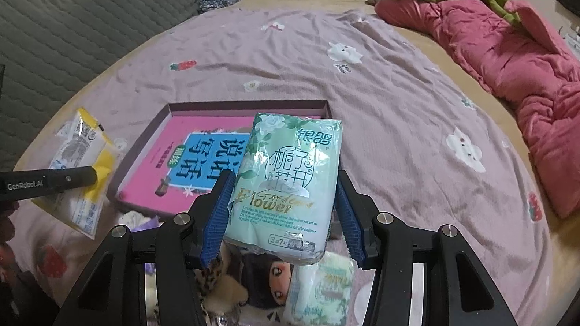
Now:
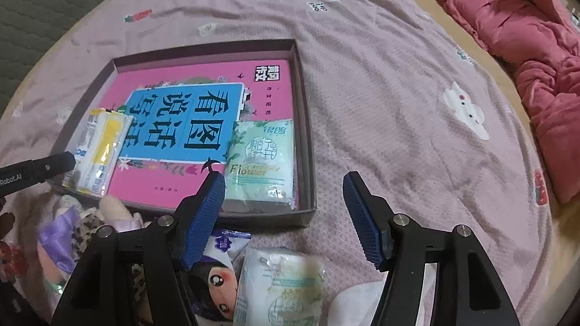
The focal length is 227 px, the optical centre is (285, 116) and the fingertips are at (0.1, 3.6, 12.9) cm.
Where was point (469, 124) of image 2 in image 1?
[466, 161]
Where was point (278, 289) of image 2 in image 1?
[322, 273]
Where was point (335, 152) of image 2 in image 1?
[359, 186]
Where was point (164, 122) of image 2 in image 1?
[224, 162]
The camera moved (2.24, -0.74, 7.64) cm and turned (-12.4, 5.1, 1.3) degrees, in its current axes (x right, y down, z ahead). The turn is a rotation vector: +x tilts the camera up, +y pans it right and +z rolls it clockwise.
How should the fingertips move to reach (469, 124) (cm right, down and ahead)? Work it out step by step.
Same point in image 1: (466, 161)
Lens distortion: too large to triangulate
Estimated depth ≈ 22.7 cm
Right of the camera ≈ 24.3 cm
Down from the camera ≈ 1.0 cm
Offset = (right, down, depth) − fingertips = (24.3, 1.0, 22.7) − (0.1, 3.6, 12.9) = (24.2, -2.6, 9.8) cm
Is that point where the fingertips would close? no
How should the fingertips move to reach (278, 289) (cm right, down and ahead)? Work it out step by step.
Same point in image 1: (322, 273)
Lens distortion: large, but it has little effect on this depth
Without the rotation = (322, 273) rotated by (12.4, -5.1, -1.3) degrees = (301, 207)
Disparity in y = 207 − 289 = -82 px
Pixels from centre = 207 − 116 = 91 px
Depth = (focal length × move down − pixels from centre × move ahead) / disparity = (227 × (-0.74) − 91 × 7.64) / (-82) = (-167.98 − 695.24) / (-82) = -863.22 / (-82) = 10.5 cm
Right of the camera ≈ -0.4 cm
Down from the camera ≈ 10.2 cm
Offset = (right, down, depth) − fingertips = (-0.4, 10.2, 10.5) − (0.1, 3.6, 12.9) = (-0.5, 6.6, -2.4) cm
Is that point where the fingertips would close? no
